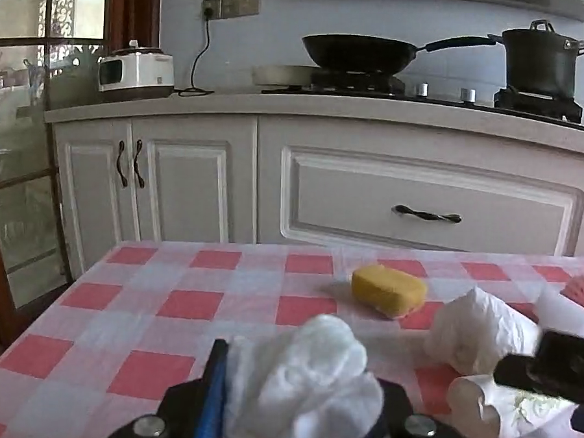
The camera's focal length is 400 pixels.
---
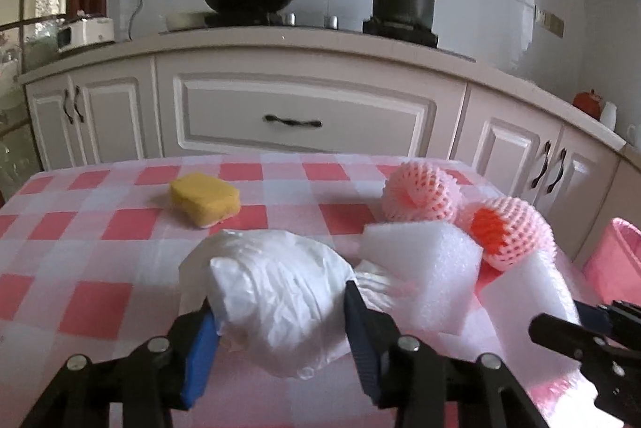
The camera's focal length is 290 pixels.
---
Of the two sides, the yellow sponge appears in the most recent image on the left.
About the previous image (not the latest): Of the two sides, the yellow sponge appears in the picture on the right.
